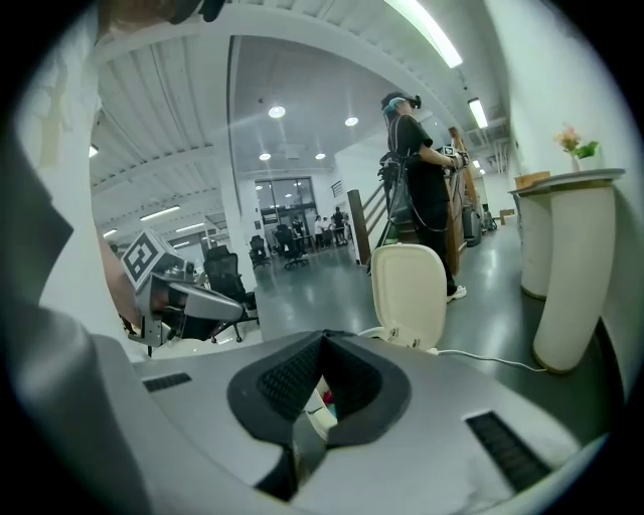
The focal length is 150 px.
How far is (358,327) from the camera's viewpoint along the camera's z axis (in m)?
1.057

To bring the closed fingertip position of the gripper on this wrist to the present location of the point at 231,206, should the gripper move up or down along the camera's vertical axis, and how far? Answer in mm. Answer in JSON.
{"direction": "up", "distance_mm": 911}

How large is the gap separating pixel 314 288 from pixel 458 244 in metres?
1.860

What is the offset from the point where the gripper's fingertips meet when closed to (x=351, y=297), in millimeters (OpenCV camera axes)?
(325, 419, 1484)

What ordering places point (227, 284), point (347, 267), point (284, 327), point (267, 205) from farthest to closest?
point (267, 205)
point (347, 267)
point (227, 284)
point (284, 327)

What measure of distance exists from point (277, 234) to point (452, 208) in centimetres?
357.7

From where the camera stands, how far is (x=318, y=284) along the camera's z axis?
2243 mm

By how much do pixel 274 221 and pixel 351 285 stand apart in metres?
3.481

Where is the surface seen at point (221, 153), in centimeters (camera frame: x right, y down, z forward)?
(-169.4, -169.5, 200.3)

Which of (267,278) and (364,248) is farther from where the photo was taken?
(267,278)

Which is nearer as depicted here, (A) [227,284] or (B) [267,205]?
(A) [227,284]

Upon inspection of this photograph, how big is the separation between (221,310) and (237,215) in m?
2.849

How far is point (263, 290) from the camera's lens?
8.005ft

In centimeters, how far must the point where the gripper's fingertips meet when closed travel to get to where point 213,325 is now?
16.7

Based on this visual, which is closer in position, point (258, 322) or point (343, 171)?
point (258, 322)

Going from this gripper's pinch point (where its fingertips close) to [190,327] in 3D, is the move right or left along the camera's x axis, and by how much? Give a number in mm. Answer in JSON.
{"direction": "left", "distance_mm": 183}

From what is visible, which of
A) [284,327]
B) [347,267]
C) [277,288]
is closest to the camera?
[284,327]

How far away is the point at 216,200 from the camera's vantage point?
12.212ft

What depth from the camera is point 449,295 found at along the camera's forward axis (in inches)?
38.44

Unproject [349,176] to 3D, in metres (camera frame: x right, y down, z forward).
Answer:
(0.487, -1.378, 2.511)

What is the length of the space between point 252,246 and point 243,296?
3.231 meters

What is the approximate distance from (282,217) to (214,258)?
2908 millimetres

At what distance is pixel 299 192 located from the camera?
471.0cm

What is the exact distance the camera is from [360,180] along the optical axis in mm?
2624

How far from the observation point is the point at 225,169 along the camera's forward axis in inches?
91.62

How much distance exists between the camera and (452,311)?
0.853m

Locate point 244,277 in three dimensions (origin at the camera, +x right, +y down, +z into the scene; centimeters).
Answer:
(-142.7, 42.7, 256.8)
